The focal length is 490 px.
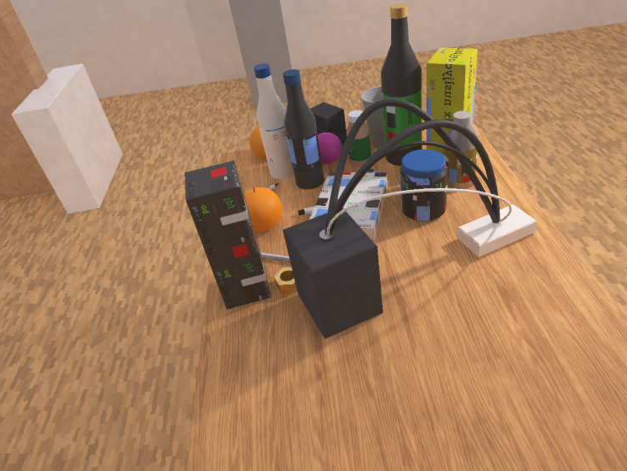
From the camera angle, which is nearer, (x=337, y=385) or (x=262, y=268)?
(x=337, y=385)

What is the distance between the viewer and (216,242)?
2.251 ft

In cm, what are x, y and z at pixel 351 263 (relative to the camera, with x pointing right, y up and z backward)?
(4.9, -3.6, -63.2)

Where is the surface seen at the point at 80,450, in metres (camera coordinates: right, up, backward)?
(-0.676, -0.622, -1.426)

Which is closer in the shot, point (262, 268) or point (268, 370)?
point (268, 370)

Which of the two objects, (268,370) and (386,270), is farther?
(386,270)

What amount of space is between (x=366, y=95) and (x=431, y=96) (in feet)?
0.619

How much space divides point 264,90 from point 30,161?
83.21 inches

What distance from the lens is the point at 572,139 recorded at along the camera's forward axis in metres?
2.305

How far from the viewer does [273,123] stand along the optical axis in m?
0.961

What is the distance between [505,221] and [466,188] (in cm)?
14.4

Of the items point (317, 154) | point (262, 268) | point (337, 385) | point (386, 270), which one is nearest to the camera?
point (337, 385)

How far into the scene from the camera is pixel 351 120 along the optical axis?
978 mm

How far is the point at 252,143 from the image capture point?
107.9cm

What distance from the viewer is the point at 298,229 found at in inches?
26.86

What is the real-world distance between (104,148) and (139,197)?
0.392 metres

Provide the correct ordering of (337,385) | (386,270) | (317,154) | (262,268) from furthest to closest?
(317,154) > (386,270) > (262,268) > (337,385)

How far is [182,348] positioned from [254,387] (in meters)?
1.098

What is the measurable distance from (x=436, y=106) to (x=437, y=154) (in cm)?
12.9

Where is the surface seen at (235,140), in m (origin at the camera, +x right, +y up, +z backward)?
(-0.446, 0.542, -2.803)

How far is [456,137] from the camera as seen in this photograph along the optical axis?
86.1 centimetres

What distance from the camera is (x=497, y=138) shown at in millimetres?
2407

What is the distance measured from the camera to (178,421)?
1.452 meters
